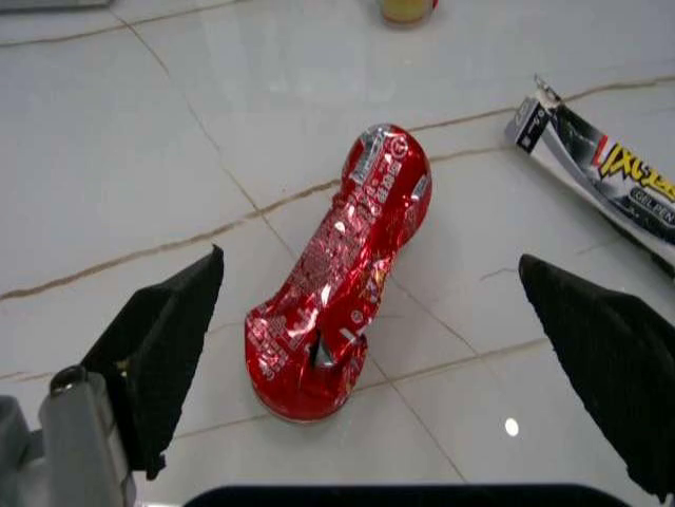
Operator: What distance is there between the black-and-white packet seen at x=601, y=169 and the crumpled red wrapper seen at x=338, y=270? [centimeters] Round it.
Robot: approx 18 centimeters
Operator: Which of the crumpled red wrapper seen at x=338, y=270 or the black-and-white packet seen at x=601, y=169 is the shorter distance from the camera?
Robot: Pretty sure it's the crumpled red wrapper.
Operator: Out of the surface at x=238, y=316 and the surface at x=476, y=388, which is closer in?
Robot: The surface at x=476, y=388 is closest.
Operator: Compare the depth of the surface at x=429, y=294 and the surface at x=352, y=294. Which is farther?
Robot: That's the surface at x=429, y=294.
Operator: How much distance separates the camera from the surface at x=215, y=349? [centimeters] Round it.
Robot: Maybe 19 centimeters.
